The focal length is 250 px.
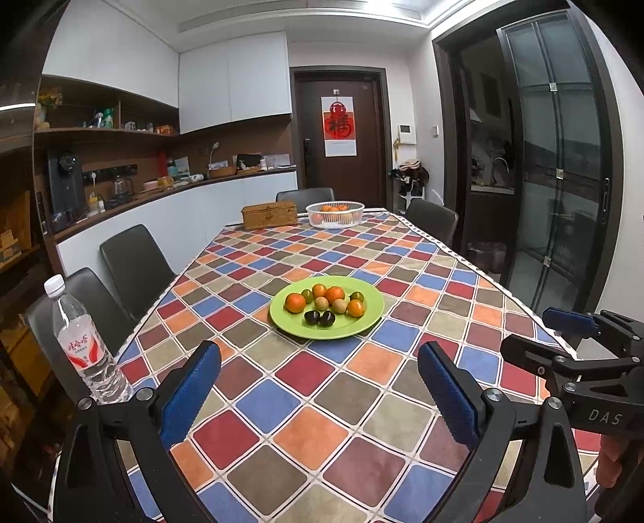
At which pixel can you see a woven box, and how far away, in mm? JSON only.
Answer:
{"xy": [269, 216], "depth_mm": 1096}

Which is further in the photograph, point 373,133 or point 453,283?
point 373,133

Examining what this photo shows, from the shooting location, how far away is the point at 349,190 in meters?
2.556

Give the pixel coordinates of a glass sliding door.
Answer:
(563, 181)

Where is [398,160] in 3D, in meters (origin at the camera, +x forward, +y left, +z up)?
(2.271, -0.813, 1.165)

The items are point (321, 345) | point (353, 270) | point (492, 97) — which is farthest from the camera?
point (492, 97)

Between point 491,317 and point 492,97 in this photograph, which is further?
point 492,97

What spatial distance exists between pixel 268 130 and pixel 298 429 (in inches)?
94.42

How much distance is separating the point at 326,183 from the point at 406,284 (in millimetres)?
2179

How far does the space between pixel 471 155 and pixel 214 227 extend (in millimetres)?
2371

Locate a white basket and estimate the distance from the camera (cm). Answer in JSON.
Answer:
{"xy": [335, 213], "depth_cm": 96.1}

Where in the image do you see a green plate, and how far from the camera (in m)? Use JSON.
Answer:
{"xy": [364, 322], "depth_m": 0.417}

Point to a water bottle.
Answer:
[82, 346]

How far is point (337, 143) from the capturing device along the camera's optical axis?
7.628ft

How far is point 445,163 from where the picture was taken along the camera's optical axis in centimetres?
174.9

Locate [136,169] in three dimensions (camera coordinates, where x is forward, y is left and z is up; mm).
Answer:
(1475, 1489, 849)

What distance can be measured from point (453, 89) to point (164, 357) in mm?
2444

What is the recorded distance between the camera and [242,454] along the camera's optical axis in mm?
221

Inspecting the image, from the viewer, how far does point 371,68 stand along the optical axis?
1.831 meters

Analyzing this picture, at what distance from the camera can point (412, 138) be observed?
2163mm

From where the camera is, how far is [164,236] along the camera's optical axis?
1.350 m

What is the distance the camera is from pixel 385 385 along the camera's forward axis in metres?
0.307
